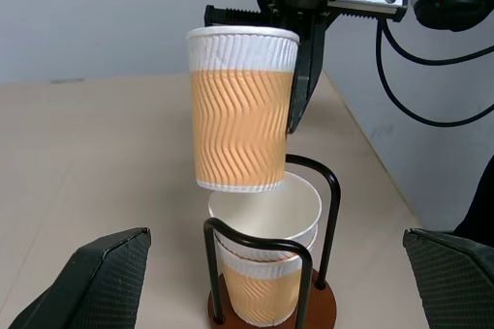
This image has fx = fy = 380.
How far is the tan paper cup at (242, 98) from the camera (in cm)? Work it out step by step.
Physical size ≈ 8.5 cm
Edges: (242, 26), (242, 192)
Size in pixels = 192 - 26 = 166 px
Distance from the camera = focal length * physical size / size in pixels = 380 * 8.5 / 166 = 19.5 cm
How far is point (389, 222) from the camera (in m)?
0.39
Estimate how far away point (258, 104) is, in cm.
20.1
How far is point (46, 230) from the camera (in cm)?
41.0
